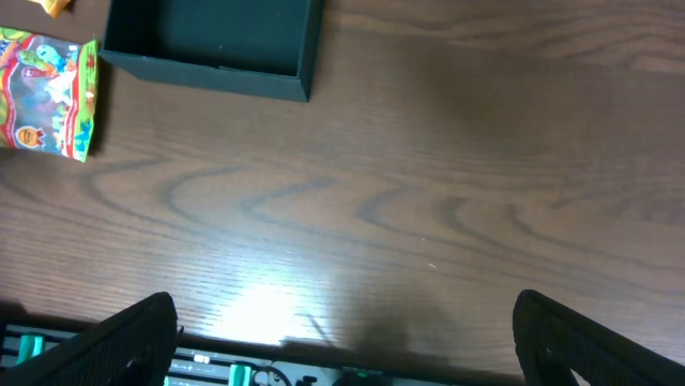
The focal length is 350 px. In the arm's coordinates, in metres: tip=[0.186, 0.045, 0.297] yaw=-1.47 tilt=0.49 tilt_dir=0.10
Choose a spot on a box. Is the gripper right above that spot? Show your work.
Box: pixel (233, 46)
Where the gripper would land: (339, 238)
Gap right in the image: about -0.129 m
Gap up in the image: about 0.226 m
Image right, in the arm's axes = (cos(yaw), sin(yaw)) = (cos(-1.47), sin(-1.47)) = (0.101, -0.995)
Image up, in the arm's axes = (-sin(yaw), cos(yaw)) = (0.995, 0.101)
Move = gap right * image right + gap up * image up = -0.129 * (0.101, -0.995) + 0.226 * (0.995, 0.101) = (0.212, 0.151) m
Target = tip + move = (0.186, 0.045) + (0.212, 0.151) = (0.398, 0.196) m
Length of the move = sqrt(0.212^2 + 0.151^2) = 0.260 m
Lined up (within 0.02 m)? 0.260 >= 0.02, so no
